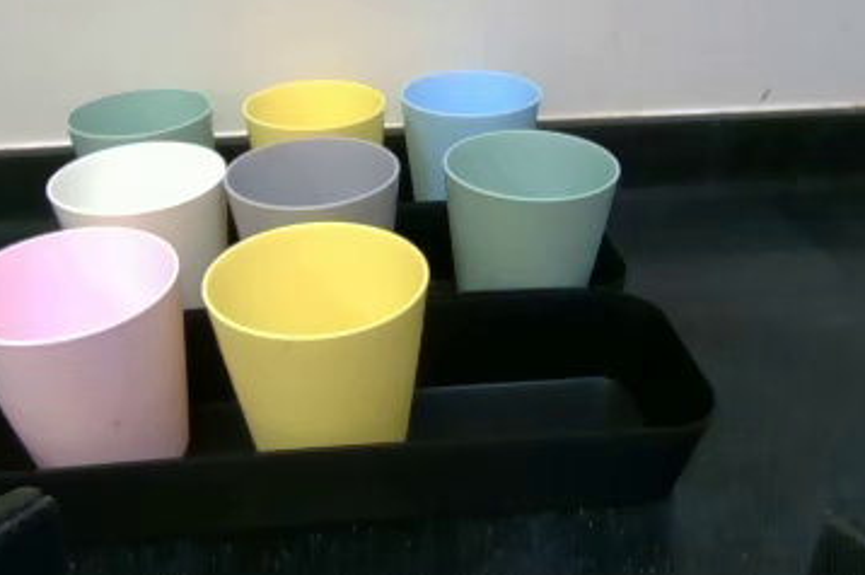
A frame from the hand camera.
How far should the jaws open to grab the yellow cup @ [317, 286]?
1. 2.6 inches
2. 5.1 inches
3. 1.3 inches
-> 1
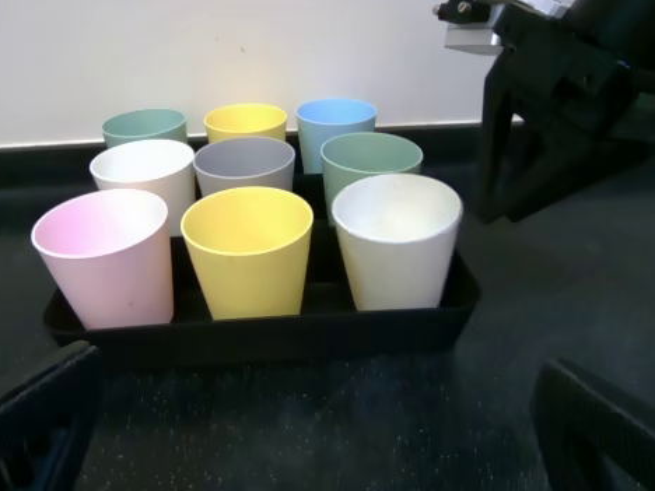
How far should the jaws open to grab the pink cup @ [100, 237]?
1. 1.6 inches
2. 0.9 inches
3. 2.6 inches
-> 3
